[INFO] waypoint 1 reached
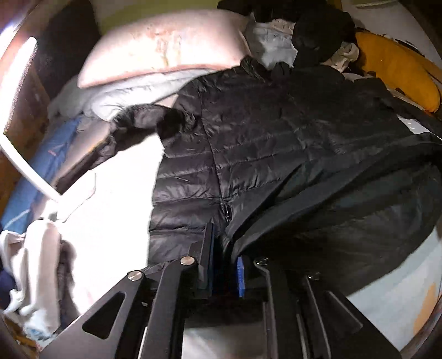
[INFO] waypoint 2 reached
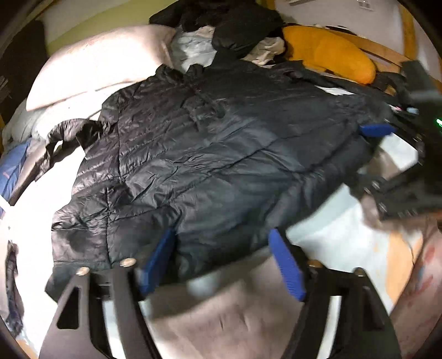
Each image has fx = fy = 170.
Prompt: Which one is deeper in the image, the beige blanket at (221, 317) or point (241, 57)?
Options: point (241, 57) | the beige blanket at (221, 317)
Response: point (241, 57)

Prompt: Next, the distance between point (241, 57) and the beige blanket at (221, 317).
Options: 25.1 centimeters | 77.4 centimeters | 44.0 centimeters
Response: 77.4 centimeters

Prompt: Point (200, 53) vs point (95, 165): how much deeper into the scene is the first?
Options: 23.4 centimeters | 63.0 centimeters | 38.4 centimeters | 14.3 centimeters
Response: 38.4 centimeters

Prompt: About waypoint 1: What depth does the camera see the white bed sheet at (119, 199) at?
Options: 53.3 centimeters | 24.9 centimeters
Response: 24.9 centimeters

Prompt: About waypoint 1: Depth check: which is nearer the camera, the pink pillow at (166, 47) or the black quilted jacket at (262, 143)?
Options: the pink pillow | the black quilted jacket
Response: the black quilted jacket

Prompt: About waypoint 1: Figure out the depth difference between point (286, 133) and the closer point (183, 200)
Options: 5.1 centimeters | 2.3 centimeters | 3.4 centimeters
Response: 3.4 centimeters

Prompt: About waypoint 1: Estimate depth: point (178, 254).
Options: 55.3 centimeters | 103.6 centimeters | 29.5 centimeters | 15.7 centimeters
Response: 15.7 centimeters

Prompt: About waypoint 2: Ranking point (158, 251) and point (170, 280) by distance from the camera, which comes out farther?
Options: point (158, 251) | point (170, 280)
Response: point (170, 280)

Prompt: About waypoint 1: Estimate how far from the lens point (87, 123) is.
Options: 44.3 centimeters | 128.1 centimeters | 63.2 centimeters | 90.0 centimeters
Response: 63.2 centimeters

